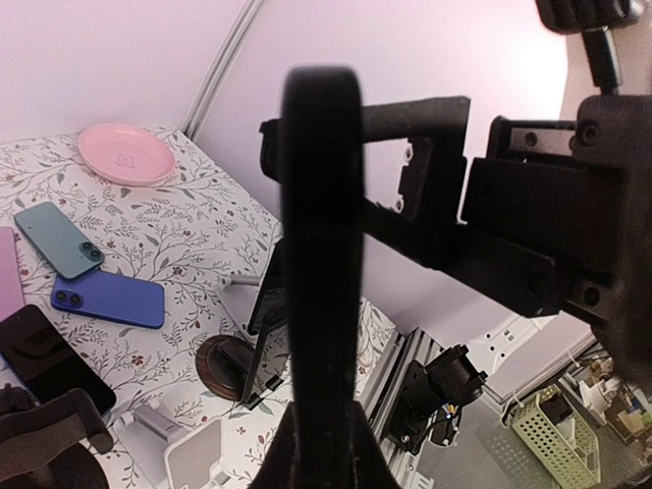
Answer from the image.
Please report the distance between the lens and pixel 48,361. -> Roughly 26.0 cm.
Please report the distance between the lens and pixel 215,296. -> Roughly 48.0 cm.
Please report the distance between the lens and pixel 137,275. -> Roughly 42.4 cm.
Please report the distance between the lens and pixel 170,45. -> Roughly 59.3 cm.
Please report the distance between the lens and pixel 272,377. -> Roughly 40.0 cm.
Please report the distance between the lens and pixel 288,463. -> Roughly 6.2 cm.
